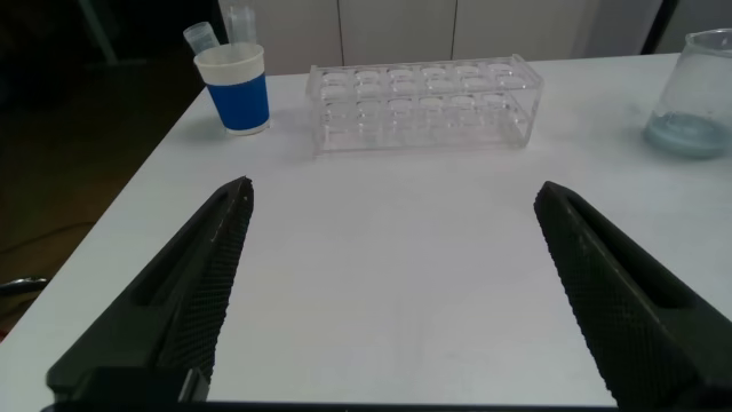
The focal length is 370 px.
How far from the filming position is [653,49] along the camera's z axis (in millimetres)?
1472

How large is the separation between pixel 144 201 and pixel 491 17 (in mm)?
1188

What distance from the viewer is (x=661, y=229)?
0.30 m

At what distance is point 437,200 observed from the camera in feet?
1.13

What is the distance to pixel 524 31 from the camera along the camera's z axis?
3.704ft

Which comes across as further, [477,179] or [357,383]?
[477,179]

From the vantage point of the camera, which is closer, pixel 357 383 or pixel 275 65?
pixel 357 383

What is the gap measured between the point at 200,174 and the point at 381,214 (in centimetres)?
20.9

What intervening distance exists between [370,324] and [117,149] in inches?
87.61

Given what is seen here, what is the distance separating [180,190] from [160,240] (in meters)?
0.07

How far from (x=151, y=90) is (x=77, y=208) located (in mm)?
1261

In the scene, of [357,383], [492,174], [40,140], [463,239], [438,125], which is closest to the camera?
[357,383]

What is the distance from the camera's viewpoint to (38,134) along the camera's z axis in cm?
217.8

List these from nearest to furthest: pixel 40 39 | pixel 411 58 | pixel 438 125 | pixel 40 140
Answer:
pixel 438 125, pixel 411 58, pixel 40 140, pixel 40 39

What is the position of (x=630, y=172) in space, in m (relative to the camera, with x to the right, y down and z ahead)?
(0.266, -0.032, 0.360)

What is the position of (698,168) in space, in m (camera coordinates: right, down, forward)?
(0.330, -0.035, 0.357)

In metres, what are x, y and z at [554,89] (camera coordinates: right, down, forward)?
(0.267, -0.158, 0.505)

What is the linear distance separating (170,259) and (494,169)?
345 millimetres

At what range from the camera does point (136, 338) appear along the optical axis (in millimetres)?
66

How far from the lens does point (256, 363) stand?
238 millimetres

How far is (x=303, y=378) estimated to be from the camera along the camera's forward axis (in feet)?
0.75

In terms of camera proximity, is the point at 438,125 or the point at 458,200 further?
the point at 438,125

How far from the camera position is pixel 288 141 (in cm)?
44.4
